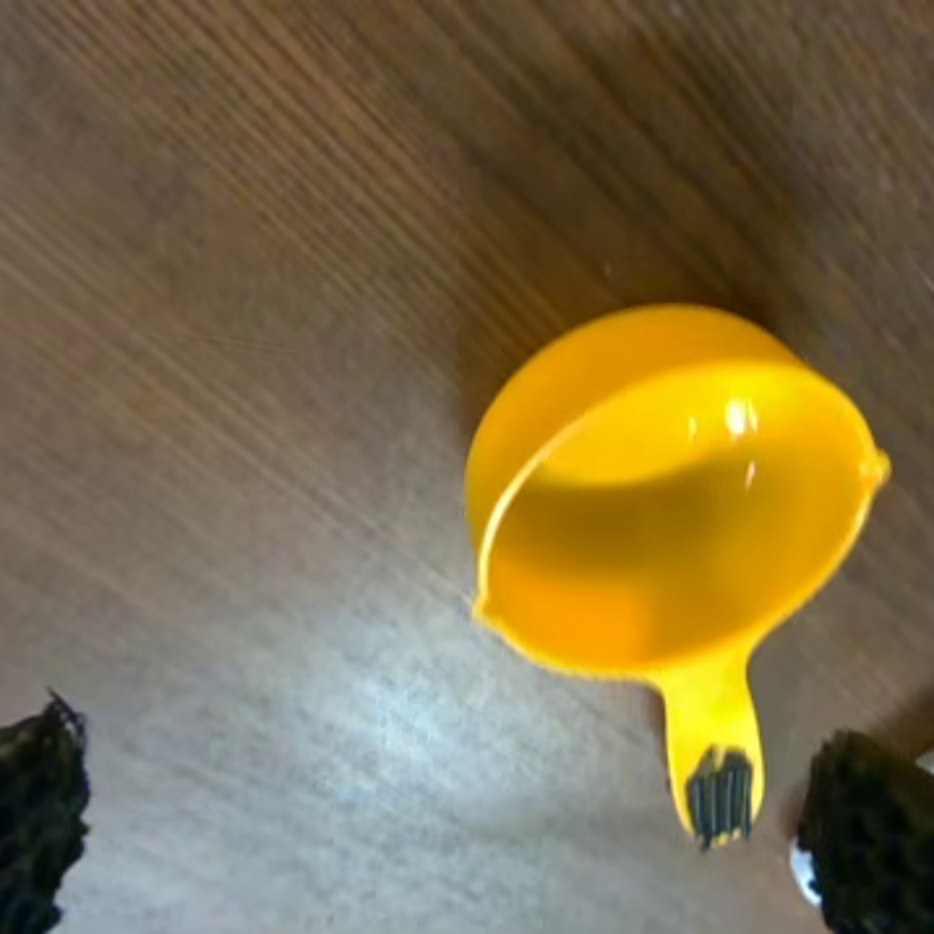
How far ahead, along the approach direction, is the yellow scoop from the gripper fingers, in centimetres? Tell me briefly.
The yellow scoop: 7.0 cm.
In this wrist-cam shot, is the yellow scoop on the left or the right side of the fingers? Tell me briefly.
The answer is right.
